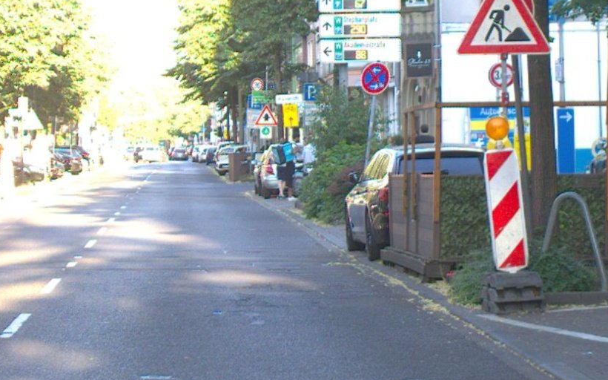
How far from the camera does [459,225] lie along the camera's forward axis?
87.8ft

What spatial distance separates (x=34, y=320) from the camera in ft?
72.4

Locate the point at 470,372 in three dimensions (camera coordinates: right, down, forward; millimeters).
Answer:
(1111, 1215, 17068)

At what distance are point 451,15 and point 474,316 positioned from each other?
48.5 m

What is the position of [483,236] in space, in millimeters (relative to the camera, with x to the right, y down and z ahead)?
(1889, 483, 26839)

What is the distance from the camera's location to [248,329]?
20931 millimetres

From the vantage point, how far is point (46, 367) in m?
17.0

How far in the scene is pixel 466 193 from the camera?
26814 millimetres

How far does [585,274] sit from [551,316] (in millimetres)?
1080

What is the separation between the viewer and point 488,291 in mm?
23724

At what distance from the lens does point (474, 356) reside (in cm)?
1830

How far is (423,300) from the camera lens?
25.4 m

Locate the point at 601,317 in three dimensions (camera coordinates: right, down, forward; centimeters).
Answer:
(249, 105, 2139)

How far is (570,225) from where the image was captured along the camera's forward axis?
2435cm

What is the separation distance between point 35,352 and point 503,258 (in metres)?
6.92
